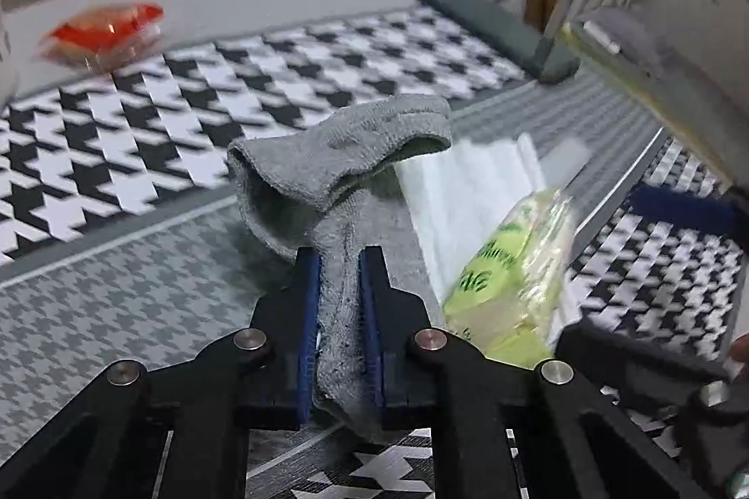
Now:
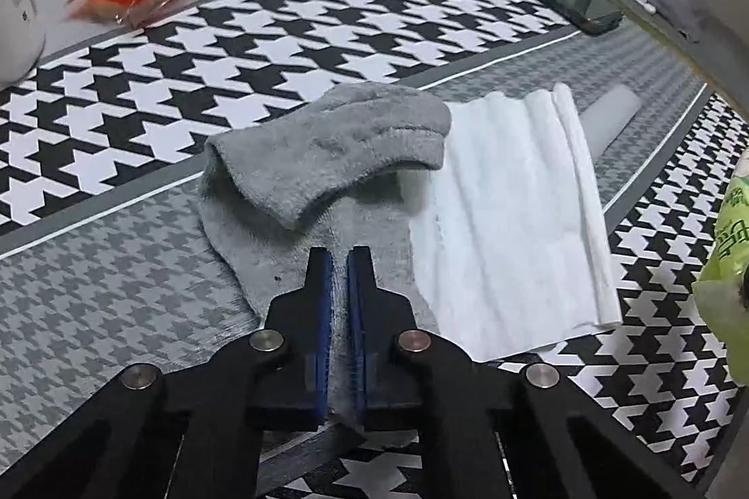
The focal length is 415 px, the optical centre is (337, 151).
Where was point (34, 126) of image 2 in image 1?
[6, 167]
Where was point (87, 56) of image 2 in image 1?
[57, 99]
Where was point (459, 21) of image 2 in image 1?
[416, 75]
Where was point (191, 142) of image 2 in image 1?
[154, 194]
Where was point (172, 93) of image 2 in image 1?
[137, 143]
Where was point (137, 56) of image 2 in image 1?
[105, 103]
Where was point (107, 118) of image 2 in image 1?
[76, 165]
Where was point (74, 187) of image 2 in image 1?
[45, 231]
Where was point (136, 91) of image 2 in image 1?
[103, 140]
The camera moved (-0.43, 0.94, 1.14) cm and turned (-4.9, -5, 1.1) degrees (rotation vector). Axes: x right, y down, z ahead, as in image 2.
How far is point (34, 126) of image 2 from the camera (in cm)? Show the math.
Match in image 1: (6, 167)
Lens distortion: too large to triangulate
Depth: about 16.8 cm
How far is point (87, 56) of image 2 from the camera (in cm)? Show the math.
Match in image 1: (57, 99)
Lens distortion: too large to triangulate
Depth: about 20.6 cm
